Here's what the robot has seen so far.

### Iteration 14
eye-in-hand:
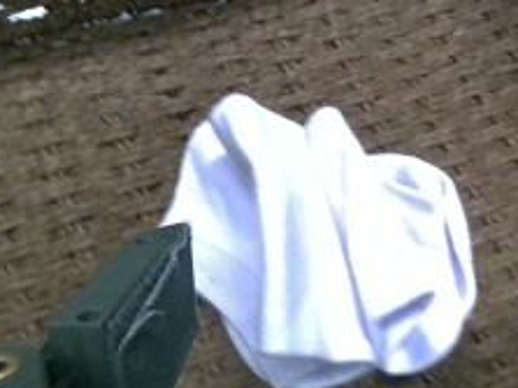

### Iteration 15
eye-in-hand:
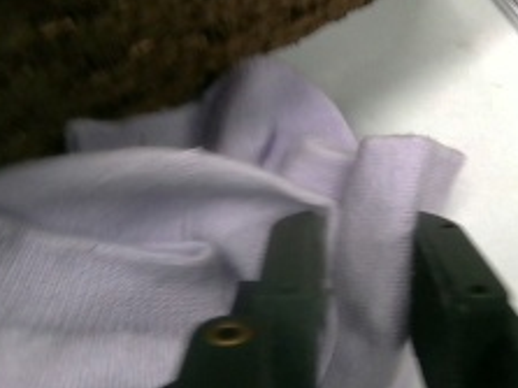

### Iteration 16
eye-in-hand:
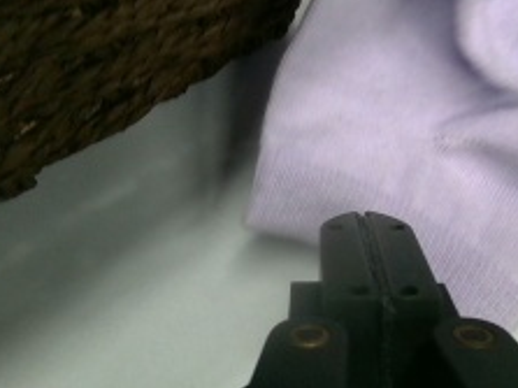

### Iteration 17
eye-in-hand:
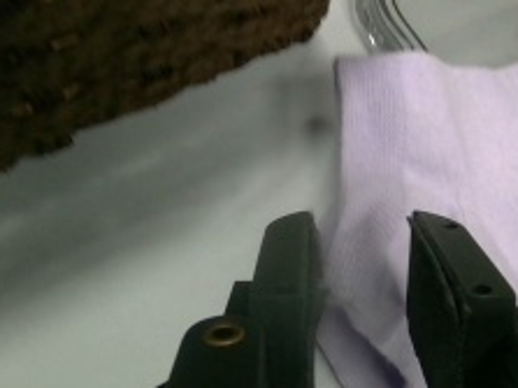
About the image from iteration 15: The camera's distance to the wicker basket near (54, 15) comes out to 9.5 centimetres.
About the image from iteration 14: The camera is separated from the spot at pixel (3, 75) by 21.6 centimetres.
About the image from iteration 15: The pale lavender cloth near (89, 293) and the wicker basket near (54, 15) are 5.0 centimetres apart.
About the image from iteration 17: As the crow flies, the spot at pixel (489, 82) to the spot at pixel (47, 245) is 13.2 centimetres.
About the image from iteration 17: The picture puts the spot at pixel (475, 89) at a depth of 14.9 centimetres.
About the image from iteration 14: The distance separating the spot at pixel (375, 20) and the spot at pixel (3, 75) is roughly 16.0 centimetres.
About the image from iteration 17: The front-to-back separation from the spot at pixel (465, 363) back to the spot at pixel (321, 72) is 8.9 centimetres.
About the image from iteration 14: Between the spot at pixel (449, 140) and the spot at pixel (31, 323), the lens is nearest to the spot at pixel (31, 323).
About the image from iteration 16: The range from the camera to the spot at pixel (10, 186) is 11.1 centimetres.
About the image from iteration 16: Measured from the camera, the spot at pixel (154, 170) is 12.6 centimetres away.
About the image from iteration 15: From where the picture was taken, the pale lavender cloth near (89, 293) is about 9.4 centimetres away.
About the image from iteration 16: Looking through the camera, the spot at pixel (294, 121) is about 10.1 centimetres away.
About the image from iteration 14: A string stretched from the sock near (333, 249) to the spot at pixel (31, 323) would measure 10.9 centimetres.
